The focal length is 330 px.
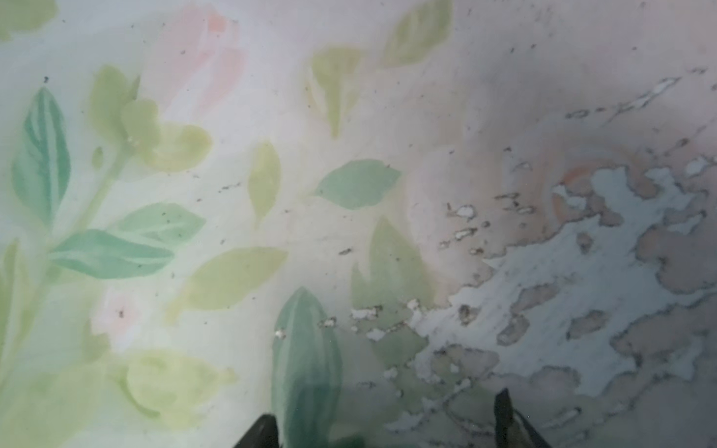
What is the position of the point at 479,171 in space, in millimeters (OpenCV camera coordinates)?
(40, -16, 106)

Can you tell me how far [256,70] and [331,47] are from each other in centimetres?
2.9

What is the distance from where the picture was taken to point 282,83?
12.3 cm

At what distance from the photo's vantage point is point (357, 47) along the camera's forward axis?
120 mm

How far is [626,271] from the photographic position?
0.093 metres

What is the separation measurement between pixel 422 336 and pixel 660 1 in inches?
5.04

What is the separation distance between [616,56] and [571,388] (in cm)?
9.9

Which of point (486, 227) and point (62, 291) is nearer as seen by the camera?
point (486, 227)

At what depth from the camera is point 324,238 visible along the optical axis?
112 millimetres

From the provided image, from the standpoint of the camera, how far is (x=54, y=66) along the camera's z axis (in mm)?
141

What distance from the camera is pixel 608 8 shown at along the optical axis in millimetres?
107

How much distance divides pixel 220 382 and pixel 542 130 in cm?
13.0

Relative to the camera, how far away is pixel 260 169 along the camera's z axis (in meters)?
0.119

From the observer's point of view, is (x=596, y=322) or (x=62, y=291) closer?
(x=596, y=322)

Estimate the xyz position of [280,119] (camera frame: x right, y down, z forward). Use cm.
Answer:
(-2.7, -3.4, 12.1)

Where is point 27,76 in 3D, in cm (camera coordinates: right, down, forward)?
(-12.7, -5.3, 14.3)

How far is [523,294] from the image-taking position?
0.098 metres

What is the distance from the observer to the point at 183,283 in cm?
11.8

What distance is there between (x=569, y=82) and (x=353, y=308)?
0.098 m

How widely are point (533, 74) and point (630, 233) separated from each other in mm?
56

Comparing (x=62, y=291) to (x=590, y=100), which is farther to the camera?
(x=62, y=291)
